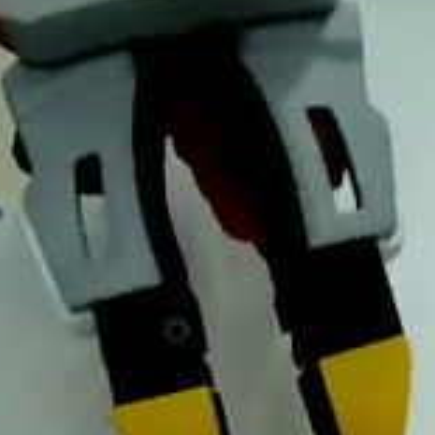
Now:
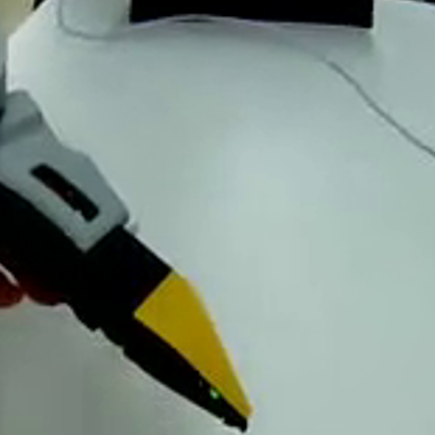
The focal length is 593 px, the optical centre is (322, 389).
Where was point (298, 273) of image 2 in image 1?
out of view
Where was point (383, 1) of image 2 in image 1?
out of view
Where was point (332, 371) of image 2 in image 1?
out of view
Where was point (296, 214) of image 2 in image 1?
out of view
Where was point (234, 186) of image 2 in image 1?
out of view
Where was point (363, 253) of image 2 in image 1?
out of view
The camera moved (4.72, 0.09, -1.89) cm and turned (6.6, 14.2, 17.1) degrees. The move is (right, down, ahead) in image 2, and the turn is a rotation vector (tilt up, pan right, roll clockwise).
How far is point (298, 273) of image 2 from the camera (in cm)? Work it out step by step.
Match in image 1: out of view, so can't triangulate
Depth by eye ~ 28.2 cm
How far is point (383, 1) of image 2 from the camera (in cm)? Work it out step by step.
Match in image 1: out of view, so can't triangulate
Depth by eye ~ 54.7 cm
